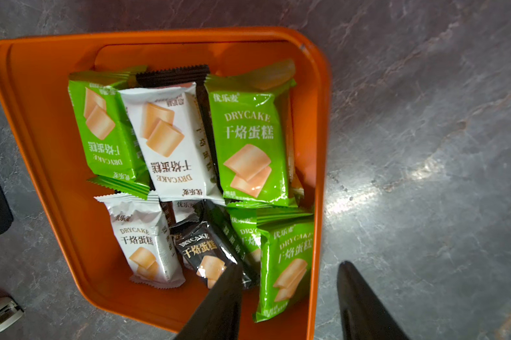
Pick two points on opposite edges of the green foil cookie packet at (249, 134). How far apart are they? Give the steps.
Physical size ≈ 7.5 cm
Opposite edges: (249, 72), (251, 200)
Size in pixels = √((251 − 249)² + (200 − 72)²) = 128 px
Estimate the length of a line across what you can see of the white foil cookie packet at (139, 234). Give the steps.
Physical size ≈ 8.3 cm
Opposite edges: (125, 193), (159, 288)
Size in pixels = √((159 − 125)² + (288 − 193)²) = 101 px
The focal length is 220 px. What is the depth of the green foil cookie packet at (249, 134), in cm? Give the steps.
Depth = focal length × physical size ÷ size in pixels = 220 × 7.5 ÷ 128 = 12.9 cm
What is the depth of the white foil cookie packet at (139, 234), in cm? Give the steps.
Depth = focal length × physical size ÷ size in pixels = 220 × 8.3 ÷ 101 = 18.1 cm
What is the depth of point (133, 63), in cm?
16.3
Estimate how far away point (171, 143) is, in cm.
14.3
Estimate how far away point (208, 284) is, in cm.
17.6
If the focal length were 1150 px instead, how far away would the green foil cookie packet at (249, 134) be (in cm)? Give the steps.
Depth = focal length × physical size ÷ size in pixels = 1150 × 7.5 ÷ 128 = 67.4 cm
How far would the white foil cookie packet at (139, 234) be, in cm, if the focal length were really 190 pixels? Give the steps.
Depth = focal length × physical size ÷ size in pixels = 190 × 8.3 ÷ 101 = 15.6 cm
